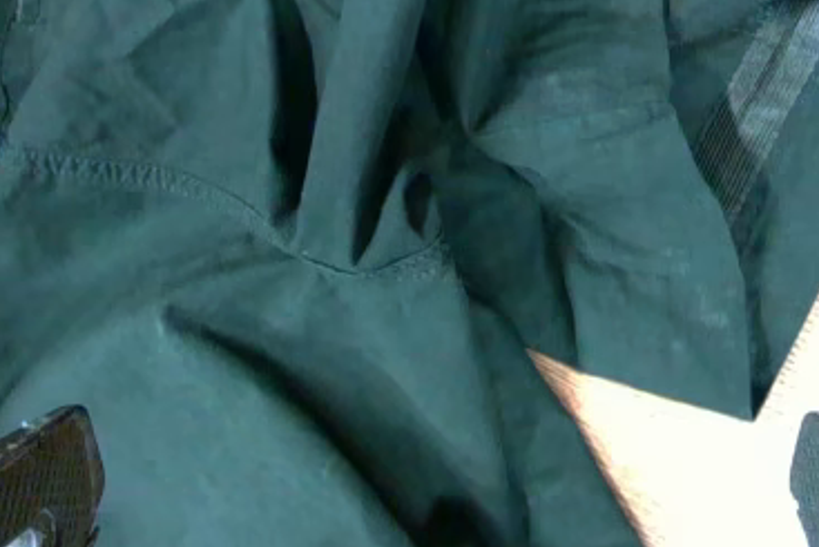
Distance and direction, both horizontal and vertical, from the gripper's aim to the fabric at (347, 112)?
The move is 3.4 centimetres to the left and 0.2 centimetres up.
From the fingertips, how far forward (along the gripper axis) is the fabric at (347, 112)?
About 12.7 centimetres.
